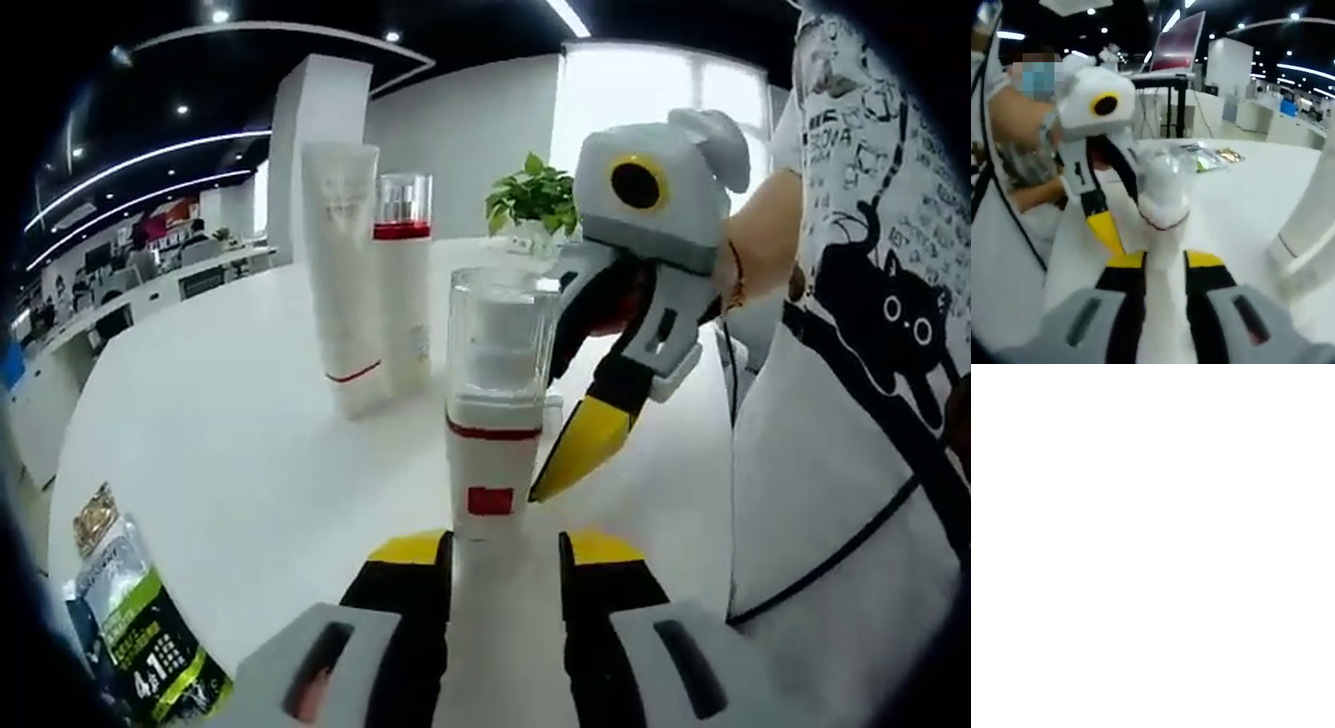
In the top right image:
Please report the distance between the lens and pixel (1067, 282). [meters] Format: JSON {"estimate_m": 0.126}
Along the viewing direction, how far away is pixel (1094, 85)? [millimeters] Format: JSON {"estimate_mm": 109}
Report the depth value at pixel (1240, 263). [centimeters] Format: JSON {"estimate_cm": 14.1}
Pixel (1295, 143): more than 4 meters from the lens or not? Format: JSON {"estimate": false}
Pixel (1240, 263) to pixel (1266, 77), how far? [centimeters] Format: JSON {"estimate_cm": 571.4}
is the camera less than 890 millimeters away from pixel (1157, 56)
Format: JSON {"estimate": true}
